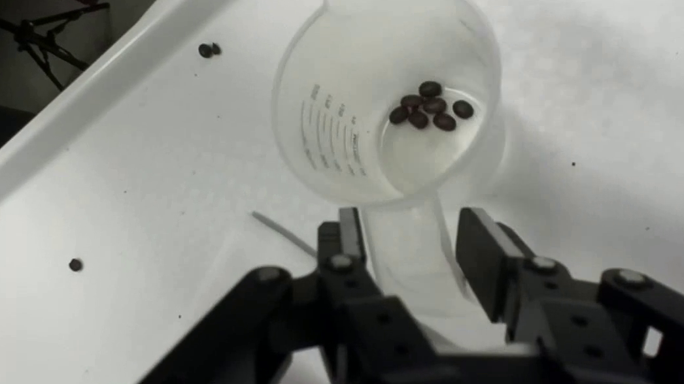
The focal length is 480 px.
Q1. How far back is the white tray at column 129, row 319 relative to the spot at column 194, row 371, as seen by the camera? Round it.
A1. About 9 inches.

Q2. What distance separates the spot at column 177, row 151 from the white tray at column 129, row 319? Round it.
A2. About 5 inches.

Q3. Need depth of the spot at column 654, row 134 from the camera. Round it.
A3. About 8 inches.

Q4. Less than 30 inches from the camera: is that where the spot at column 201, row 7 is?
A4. Yes.

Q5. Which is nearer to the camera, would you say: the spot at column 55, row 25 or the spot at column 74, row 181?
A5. The spot at column 74, row 181.

